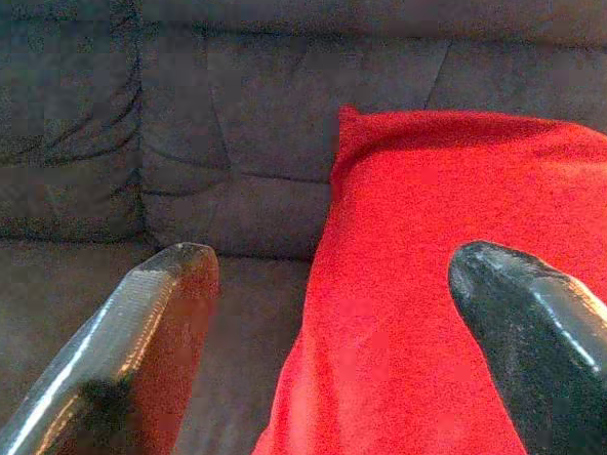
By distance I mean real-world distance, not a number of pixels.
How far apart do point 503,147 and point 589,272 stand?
17.1 centimetres

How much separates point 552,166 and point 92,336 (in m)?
0.487

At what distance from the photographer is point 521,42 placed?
1.604ft

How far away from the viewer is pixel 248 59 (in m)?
0.511

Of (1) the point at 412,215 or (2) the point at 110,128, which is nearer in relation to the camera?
(1) the point at 412,215

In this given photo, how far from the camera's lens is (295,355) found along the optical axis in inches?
14.54

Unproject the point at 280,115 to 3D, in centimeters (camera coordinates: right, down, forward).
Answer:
(-2.8, -14.0, 52.1)

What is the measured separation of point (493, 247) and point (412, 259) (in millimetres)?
308

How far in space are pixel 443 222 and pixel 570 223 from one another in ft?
0.383

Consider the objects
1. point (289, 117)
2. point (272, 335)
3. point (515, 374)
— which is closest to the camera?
point (515, 374)

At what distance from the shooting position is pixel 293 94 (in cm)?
51.3

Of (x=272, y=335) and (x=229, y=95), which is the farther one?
(x=229, y=95)

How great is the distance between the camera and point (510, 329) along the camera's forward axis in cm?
7.3

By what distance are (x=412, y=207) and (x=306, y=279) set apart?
0.572 feet

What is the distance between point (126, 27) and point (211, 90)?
0.129 metres

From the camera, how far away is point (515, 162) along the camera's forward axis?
0.447 meters

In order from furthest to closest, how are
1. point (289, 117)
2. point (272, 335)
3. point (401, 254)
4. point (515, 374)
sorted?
1. point (289, 117)
2. point (272, 335)
3. point (401, 254)
4. point (515, 374)

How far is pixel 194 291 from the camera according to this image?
8.1cm

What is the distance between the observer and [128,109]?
55.2 cm

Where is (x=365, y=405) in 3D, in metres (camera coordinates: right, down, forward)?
(0.046, 0.130, 0.302)

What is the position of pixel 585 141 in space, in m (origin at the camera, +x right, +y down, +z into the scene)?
(0.324, -0.098, 0.470)

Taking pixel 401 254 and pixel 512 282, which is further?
pixel 401 254

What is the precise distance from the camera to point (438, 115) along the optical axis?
0.487 m
